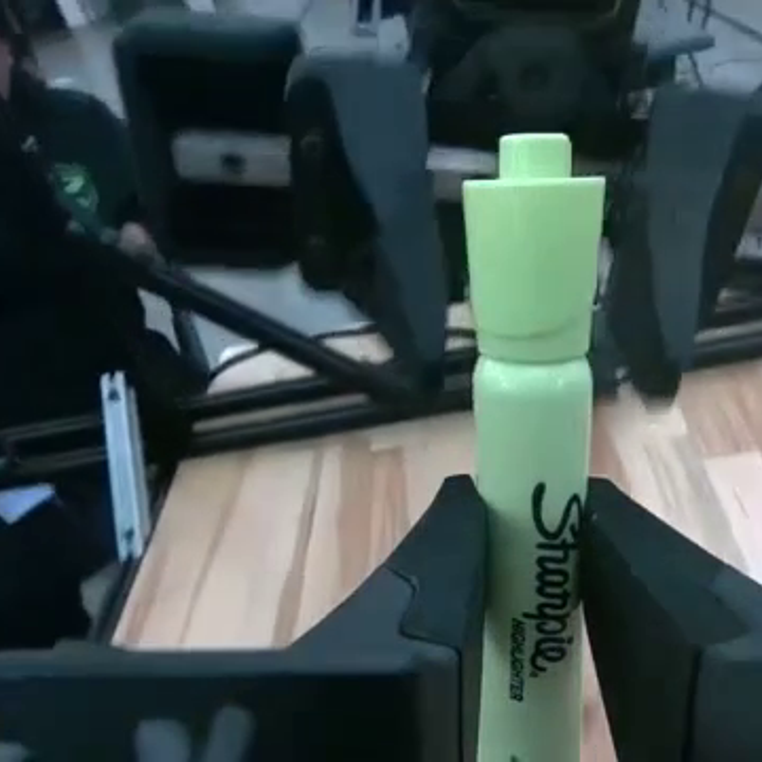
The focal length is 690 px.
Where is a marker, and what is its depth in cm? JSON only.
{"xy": [534, 210], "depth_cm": 8.2}
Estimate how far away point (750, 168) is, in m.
0.155
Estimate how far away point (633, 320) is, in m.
0.125
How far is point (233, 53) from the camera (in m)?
0.149
